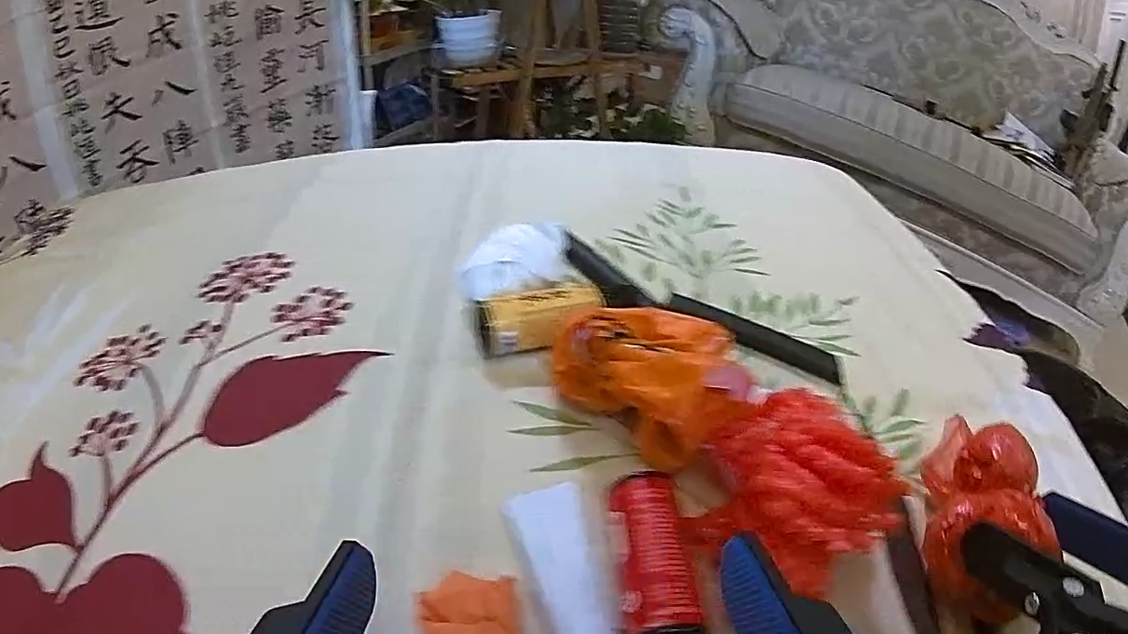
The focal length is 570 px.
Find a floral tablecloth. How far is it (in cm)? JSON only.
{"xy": [316, 223], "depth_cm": 32.9}
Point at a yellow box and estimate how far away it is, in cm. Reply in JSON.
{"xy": [528, 322], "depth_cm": 22.7}
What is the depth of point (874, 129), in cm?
128.7
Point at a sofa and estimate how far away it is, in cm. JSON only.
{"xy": [929, 85], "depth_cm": 149.9}
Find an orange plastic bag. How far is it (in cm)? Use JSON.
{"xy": [641, 372], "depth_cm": 16.8}
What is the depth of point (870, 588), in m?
0.163
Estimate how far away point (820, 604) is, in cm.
8.6
